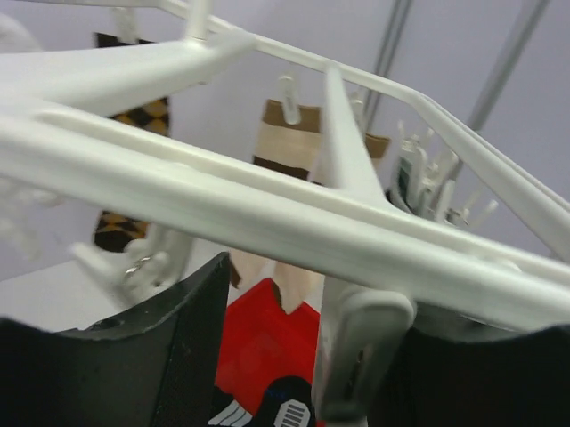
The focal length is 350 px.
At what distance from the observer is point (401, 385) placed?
7.7cm

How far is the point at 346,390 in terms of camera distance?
9.3 cm

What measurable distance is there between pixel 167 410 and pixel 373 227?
0.204ft

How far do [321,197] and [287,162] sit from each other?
32.2cm

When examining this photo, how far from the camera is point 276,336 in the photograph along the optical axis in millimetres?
614

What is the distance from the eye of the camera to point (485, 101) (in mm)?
635

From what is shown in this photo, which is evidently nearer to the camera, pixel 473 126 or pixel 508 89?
pixel 508 89

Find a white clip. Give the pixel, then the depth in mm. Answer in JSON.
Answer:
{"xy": [356, 347], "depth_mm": 83}

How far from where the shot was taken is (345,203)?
8.3 centimetres

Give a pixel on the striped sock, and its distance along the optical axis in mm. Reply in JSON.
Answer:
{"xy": [285, 147], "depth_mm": 395}

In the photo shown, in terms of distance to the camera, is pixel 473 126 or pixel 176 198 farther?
pixel 473 126

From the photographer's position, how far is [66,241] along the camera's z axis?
640 millimetres

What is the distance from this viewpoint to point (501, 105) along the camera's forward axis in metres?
0.614

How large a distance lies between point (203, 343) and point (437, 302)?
0.068 metres

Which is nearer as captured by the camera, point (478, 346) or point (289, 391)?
point (478, 346)

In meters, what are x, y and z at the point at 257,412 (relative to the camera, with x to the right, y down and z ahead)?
(-0.047, 0.291, 0.510)

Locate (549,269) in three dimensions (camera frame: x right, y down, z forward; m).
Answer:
(0.066, 0.014, 0.088)

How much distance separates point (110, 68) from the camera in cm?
12.6

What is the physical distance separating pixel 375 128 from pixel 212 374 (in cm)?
83.5
